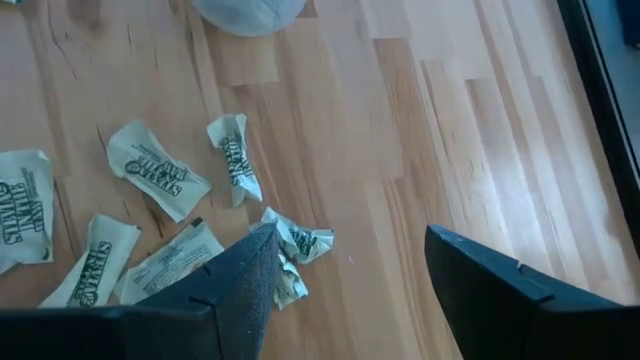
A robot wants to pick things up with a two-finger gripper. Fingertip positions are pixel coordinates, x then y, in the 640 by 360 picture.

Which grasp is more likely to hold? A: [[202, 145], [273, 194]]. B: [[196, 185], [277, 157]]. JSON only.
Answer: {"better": "B", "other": "finger_hits_object"}

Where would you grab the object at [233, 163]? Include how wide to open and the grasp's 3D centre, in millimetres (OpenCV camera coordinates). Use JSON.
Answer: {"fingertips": [[200, 167], [265, 157]], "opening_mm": 41, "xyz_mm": [-58, -13, 209]}

